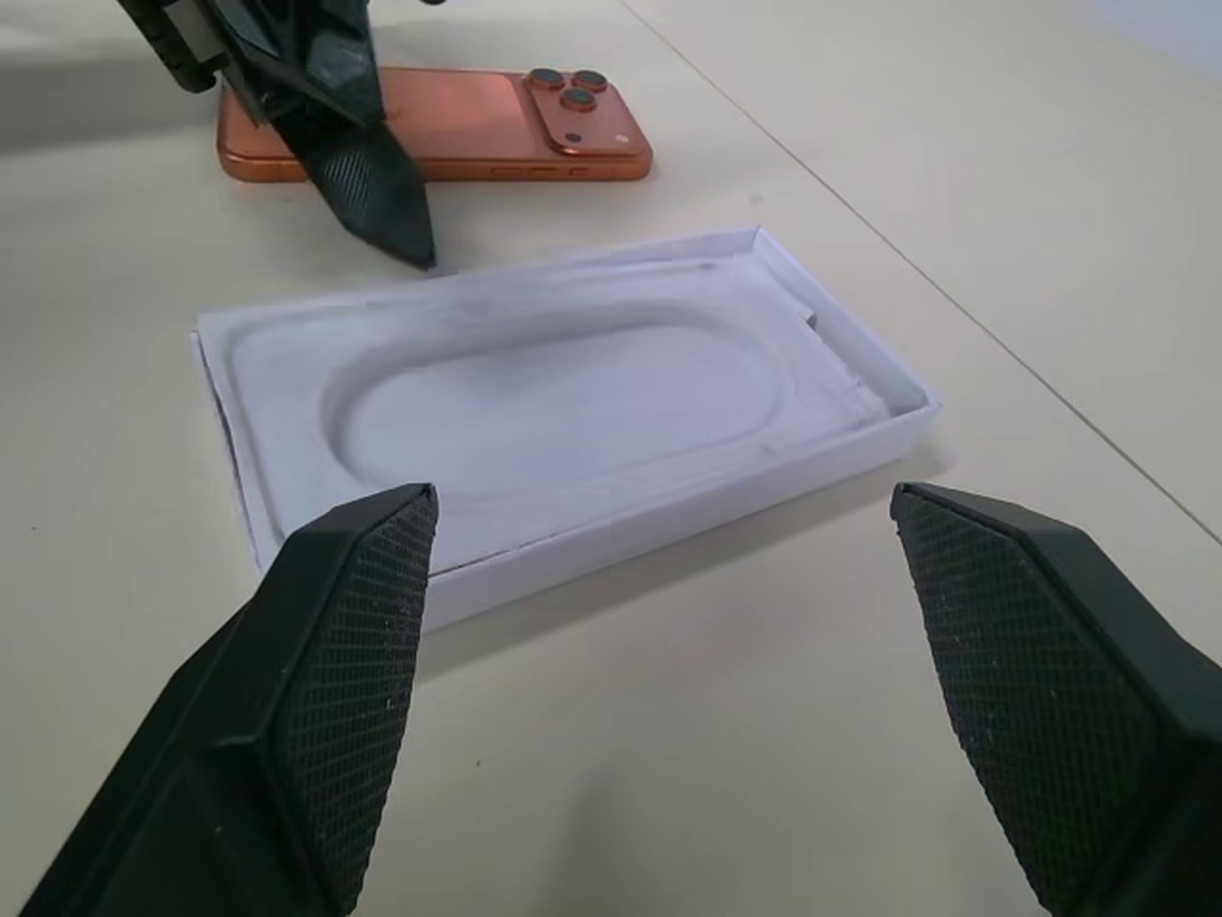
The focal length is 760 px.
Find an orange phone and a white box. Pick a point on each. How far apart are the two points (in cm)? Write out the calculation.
Orange phone: pixel (472, 125), depth ≈ 29.9 cm
White box: pixel (596, 409), depth ≈ 22.0 cm
Difference across the image ≈ 12.9 cm
Depth difference = 29.9 - 22.0 = 7.9 cm
Distance = √(difference across the image² + depth difference²) = √(12.9² + 7.9²) = 15.1 cm
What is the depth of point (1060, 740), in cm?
6.7
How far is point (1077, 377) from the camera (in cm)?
26.8
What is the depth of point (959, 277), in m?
0.302
